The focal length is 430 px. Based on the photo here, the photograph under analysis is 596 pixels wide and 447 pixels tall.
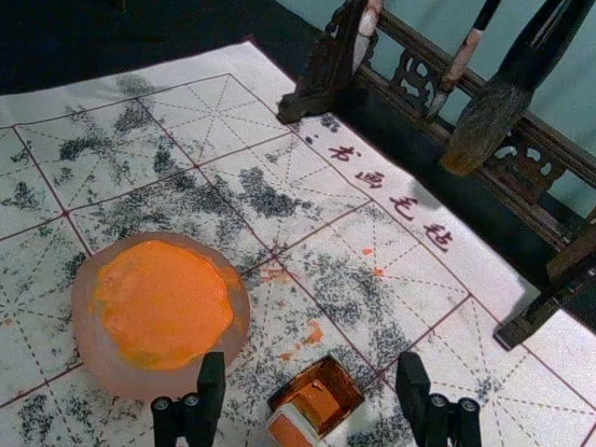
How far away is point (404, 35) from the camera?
0.311m

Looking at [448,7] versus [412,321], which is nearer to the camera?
[412,321]

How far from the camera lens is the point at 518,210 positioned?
0.931ft

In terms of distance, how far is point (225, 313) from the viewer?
0.233 metres

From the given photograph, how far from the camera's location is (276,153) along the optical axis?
0.355m

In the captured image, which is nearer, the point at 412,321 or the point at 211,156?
the point at 412,321

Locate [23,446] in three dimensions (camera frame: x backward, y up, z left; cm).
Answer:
(-19.0, -10.3, 12.7)

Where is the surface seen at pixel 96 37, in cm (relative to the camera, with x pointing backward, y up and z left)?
(-41.5, 18.4, 19.8)

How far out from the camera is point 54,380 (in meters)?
0.210

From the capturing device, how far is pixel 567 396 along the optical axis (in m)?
0.260

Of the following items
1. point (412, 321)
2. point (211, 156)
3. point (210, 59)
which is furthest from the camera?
point (210, 59)

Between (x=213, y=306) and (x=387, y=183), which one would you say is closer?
(x=213, y=306)

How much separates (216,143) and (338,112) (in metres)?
0.130

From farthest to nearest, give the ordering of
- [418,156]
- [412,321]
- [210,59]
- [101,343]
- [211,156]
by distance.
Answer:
[210,59]
[418,156]
[211,156]
[412,321]
[101,343]

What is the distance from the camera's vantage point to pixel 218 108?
37.9cm

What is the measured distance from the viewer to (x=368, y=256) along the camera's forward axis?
30.0cm

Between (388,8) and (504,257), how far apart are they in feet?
0.936

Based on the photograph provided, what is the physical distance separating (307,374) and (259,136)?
0.738 ft

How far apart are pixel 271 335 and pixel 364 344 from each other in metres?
0.057

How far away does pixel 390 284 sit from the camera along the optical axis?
28.9cm

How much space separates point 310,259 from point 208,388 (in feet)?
0.523

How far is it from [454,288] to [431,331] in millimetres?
43

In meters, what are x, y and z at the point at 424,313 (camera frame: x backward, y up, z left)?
(-0.277, -0.059, -0.082)
